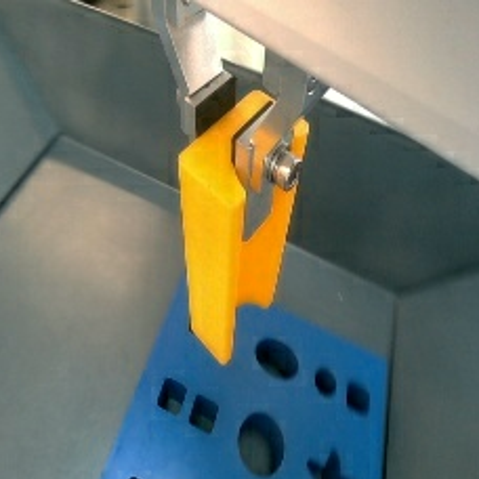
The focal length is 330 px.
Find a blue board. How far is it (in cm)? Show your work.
Position in the image: (286, 438)
Edge pixels: (129, 411), (383, 425)
Size in pixels = sqrt((383 - 129)**2 + (425 - 411)**2) = 254 px
True size ~ 24.0 cm
Depth = focal length * true size / size in pixels = 330 * 24.0 / 254 = 31.2 cm
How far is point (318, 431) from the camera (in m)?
0.305
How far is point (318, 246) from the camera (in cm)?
44.6
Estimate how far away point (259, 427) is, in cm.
33.8
